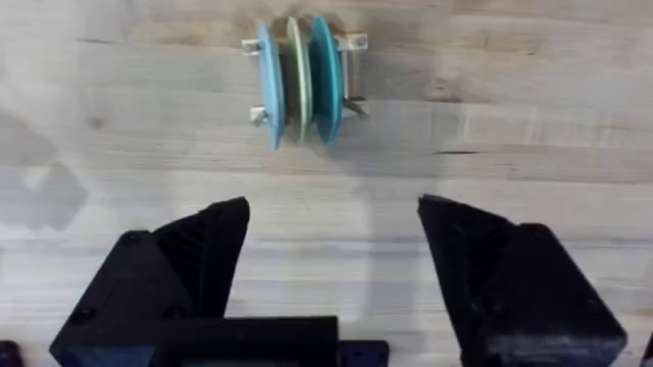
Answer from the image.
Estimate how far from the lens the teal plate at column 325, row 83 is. It's about 12.6 in away.
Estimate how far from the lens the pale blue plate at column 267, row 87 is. It's about 12.0 in away.
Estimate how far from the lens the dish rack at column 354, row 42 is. It's about 14.9 in away.
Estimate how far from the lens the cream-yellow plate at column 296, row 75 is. It's about 12.0 in away.
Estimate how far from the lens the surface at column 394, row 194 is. It's about 17.9 in away.
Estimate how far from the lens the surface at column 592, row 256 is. It's about 19.7 in away.
